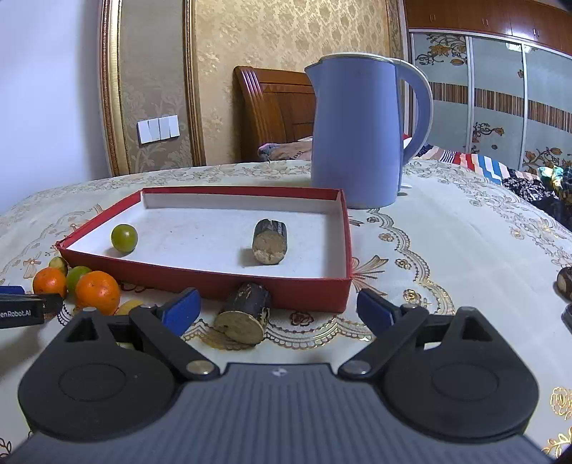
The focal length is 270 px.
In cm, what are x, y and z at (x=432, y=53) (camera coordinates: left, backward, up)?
(-191.9, -241.1, 218.7)

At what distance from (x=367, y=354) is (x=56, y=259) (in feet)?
1.084

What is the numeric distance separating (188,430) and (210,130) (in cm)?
123.6

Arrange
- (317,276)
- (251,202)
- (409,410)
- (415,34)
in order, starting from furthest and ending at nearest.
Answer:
(415,34) > (251,202) > (317,276) > (409,410)

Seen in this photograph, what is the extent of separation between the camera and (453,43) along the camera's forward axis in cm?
213.2

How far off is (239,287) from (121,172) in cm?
90.8

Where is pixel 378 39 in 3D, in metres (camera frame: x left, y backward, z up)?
(-0.936, -1.938, 1.779)

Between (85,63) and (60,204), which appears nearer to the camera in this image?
(60,204)

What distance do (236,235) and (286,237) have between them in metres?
0.082

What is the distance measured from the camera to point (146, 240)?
31.3 cm

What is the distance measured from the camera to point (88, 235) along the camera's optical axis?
0.945 ft

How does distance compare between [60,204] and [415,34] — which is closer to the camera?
[60,204]

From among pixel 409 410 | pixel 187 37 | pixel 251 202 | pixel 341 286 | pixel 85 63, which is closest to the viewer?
pixel 409 410

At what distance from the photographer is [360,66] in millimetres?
309

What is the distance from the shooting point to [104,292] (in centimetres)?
18.4

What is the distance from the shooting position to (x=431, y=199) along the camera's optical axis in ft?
1.329

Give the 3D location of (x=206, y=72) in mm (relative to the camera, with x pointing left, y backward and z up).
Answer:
(329, -1026, 699)

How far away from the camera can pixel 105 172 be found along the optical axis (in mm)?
893

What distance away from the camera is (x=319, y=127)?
0.392 metres

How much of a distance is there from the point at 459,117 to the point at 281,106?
265.0 cm

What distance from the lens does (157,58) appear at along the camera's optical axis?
81.4 centimetres

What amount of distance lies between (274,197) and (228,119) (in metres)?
0.981

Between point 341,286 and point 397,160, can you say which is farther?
point 397,160
